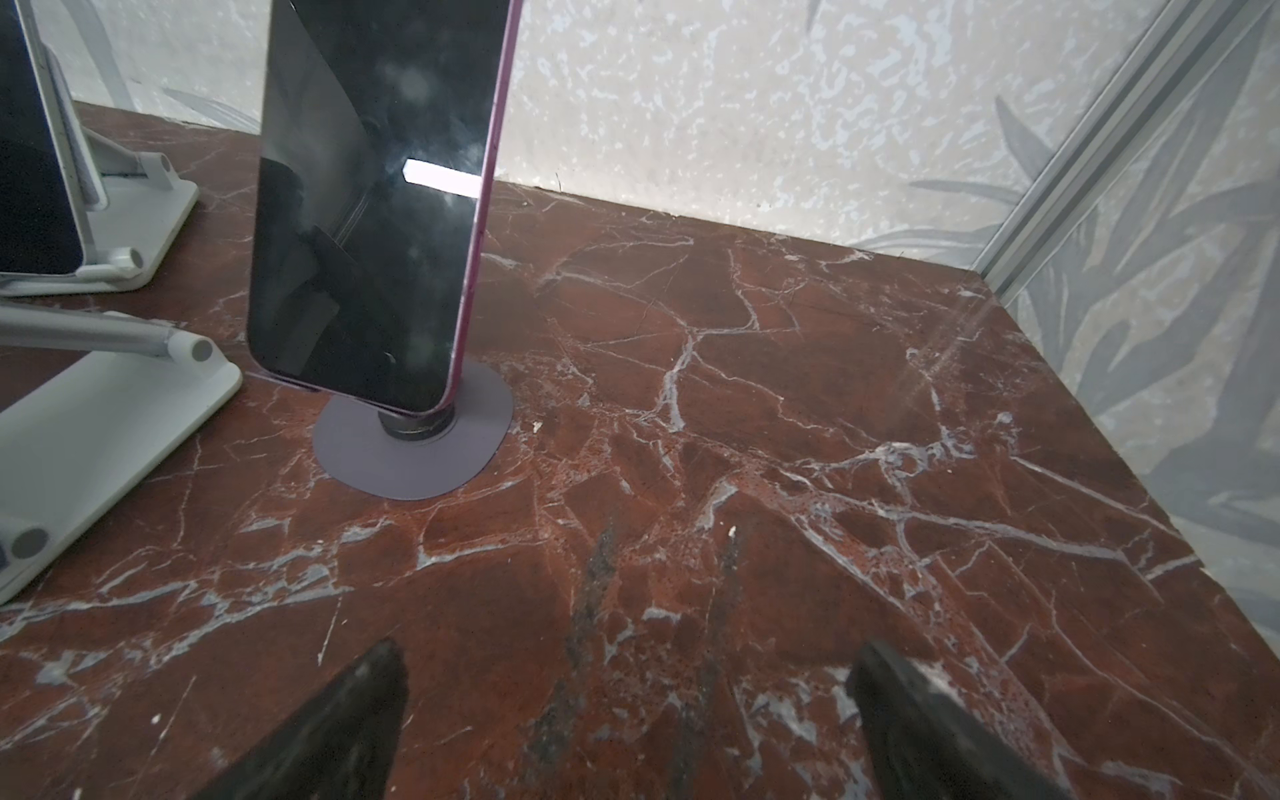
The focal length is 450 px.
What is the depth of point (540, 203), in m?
0.37
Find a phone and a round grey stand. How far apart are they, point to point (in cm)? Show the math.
Phone: pixel (384, 98), depth ≈ 13.5 cm
Round grey stand: pixel (380, 465), depth ≈ 19.6 cm
Offset in the image plane ≈ 11.6 cm
Depth offset = 19.6 − 13.5 = 6.1 cm
Straight-line distance = √(offset in the image plane² + depth offset²) = √(11.6² + 6.1²) = 13.1 cm
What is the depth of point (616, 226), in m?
0.36
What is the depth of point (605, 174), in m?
0.41
